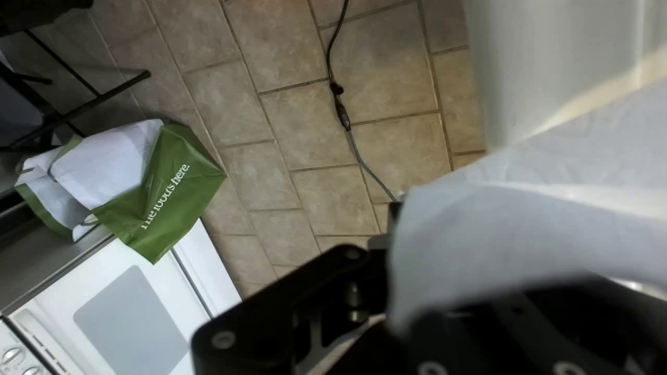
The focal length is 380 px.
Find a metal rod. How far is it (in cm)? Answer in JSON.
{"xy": [144, 74], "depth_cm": 149.7}
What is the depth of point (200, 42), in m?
1.339
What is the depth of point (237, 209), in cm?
172.0
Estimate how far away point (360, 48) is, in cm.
112.2
